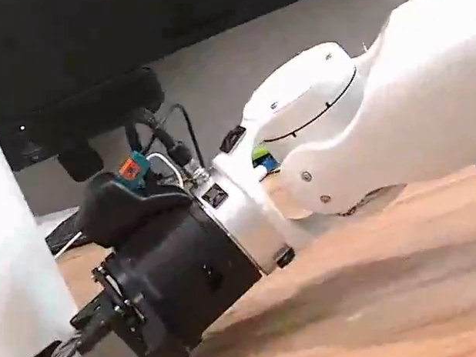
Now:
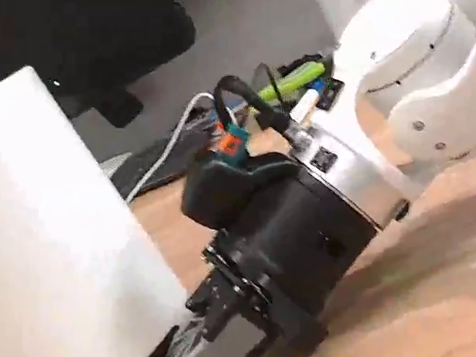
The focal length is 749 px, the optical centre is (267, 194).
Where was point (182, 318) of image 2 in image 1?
[64, 333]
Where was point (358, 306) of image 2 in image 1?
[240, 346]
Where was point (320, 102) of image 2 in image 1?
[223, 145]
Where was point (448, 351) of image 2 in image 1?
out of view
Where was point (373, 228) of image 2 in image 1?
[256, 270]
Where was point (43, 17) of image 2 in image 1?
[21, 62]
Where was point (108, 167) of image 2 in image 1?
[60, 216]
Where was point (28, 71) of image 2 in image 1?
out of view
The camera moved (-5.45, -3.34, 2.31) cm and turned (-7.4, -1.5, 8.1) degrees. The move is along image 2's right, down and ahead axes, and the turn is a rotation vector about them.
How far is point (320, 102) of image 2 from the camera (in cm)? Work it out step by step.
Match in image 1: (223, 145)
Lens distortion: small
Corrected for the turn = (223, 145) rotated by (7.4, 1.5, -8.1) degrees = (229, 52)
Shift in x = 229 − 320 = -91 px
Pixels from centre = 229 − 267 = -38 px
Depth = (focal length × move right − pixels from centre × move ahead) / shift = (749 × (-5.45) − (-38) × 2.31) / (-91) = (-4082.05 − (-87.78)) / (-91) = -3994.27 / (-91) = 43.9 cm
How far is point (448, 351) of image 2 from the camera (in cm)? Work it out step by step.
Match in image 1: out of view, so can't triangulate
Estimated depth ≈ 38.8 cm
